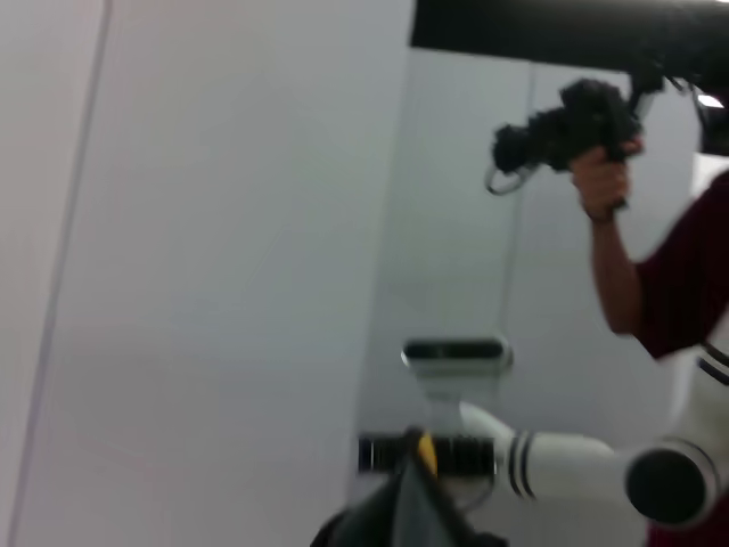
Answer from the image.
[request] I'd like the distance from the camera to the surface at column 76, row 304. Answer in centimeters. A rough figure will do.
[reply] 81 centimeters
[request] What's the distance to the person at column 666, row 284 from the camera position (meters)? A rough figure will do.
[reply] 0.97 meters
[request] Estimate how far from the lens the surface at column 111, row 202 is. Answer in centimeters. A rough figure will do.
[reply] 84 centimeters
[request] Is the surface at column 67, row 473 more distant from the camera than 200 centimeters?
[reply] no
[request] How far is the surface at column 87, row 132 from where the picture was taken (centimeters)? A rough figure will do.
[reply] 84 centimeters
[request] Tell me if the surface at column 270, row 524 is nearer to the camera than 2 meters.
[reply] yes
